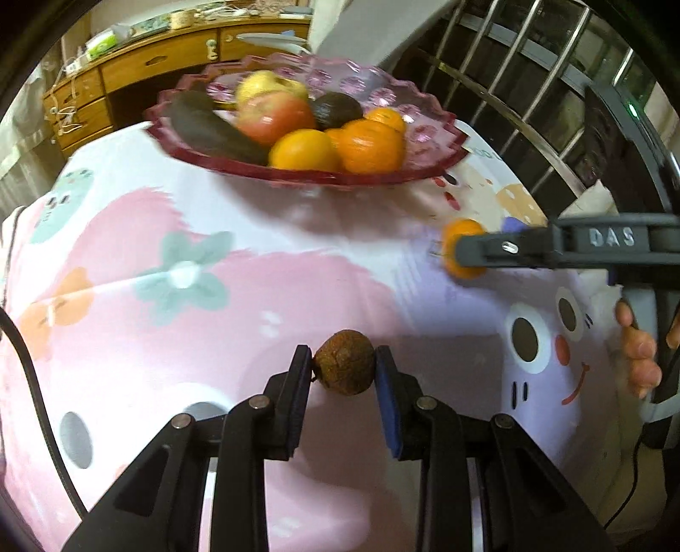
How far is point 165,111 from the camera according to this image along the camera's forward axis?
0.13 metres

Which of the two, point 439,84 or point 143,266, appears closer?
point 143,266

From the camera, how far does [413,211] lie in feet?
0.72

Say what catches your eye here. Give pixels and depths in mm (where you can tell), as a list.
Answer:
- small brown round fruit (345, 362): 114 mm
- pink glass fruit bowl (298, 175)
- metal window grille (531, 85)
- cartoon tablecloth (213, 331): 142 mm

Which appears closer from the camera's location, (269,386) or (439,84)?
(269,386)

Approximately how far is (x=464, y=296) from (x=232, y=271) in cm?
17.0

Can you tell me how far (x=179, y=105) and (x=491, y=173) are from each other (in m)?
0.37

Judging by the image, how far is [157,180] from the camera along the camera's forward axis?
185 millimetres

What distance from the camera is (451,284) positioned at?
19.0 cm

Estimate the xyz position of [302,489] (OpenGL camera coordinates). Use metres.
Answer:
(-0.020, -0.110, -0.111)

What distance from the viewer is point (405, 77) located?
1.990ft

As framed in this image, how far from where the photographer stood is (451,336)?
170 mm

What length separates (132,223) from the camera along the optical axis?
161mm

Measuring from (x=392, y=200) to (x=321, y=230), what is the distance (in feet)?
0.25

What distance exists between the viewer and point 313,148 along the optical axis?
0.13m

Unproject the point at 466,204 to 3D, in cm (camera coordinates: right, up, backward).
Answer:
(13.5, 8.8, -24.3)

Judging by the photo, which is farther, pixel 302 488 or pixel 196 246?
pixel 196 246

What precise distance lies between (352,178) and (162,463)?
139mm
